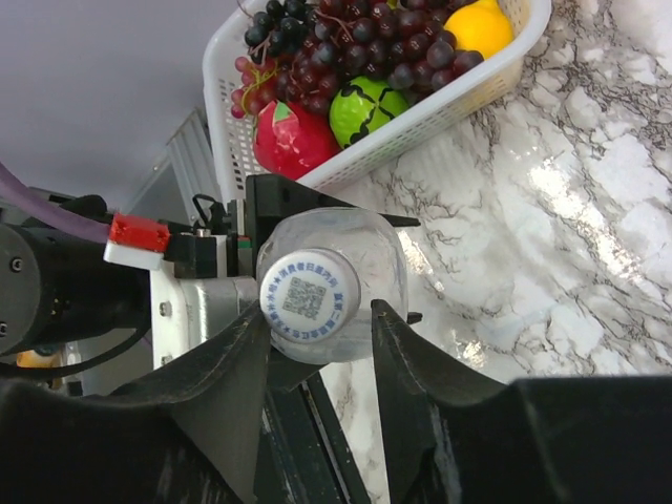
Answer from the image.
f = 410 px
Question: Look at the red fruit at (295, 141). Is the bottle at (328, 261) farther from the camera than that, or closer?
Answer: Closer.

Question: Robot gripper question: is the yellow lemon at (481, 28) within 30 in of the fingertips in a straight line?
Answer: Yes.

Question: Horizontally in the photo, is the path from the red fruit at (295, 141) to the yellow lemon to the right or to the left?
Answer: Right.

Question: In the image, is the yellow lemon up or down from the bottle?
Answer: Up.

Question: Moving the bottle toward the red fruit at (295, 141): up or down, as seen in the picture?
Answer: Up.

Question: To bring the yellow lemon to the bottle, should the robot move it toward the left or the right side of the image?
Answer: Left.

